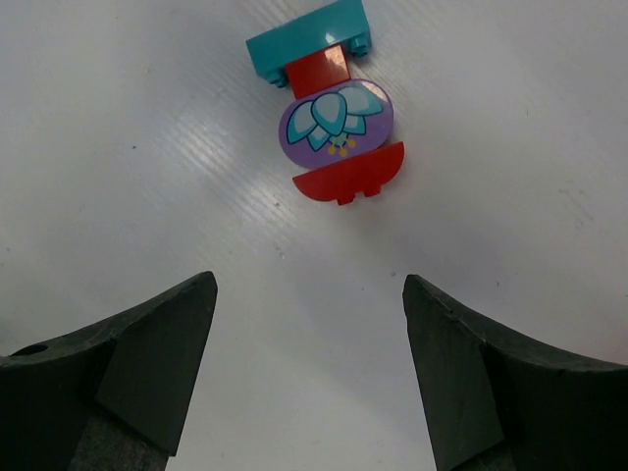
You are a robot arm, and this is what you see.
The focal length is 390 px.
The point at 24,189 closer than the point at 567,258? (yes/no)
No.
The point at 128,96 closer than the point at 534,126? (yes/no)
No.
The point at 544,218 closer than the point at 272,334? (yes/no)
Yes.
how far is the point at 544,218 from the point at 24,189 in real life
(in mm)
Around 355 mm.
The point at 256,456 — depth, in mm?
Around 298 mm.
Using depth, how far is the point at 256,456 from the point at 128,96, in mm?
Around 279 mm.
